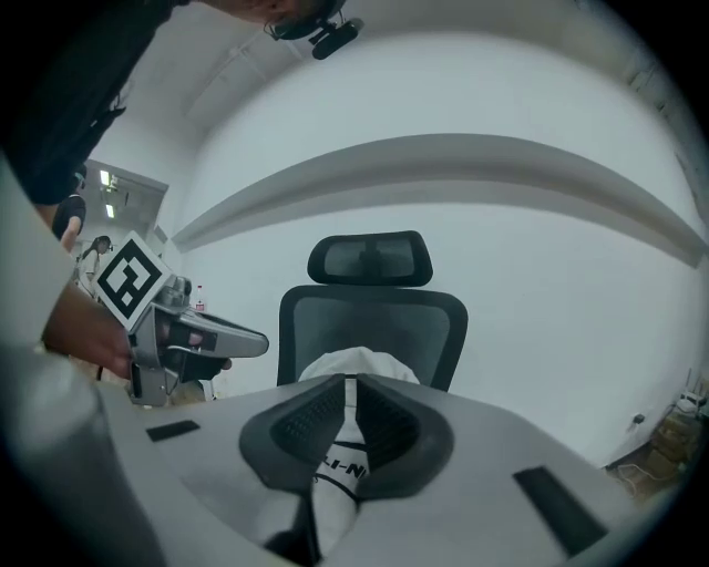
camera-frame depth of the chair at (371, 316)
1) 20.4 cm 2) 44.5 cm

2

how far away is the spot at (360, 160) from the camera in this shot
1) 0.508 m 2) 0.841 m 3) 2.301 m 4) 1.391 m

1

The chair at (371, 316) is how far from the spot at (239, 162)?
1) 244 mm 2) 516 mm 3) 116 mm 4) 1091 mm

4

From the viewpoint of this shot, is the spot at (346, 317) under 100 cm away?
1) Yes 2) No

1

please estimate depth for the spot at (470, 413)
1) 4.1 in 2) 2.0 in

2

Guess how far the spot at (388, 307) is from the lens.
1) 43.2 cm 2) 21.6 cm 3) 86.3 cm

1

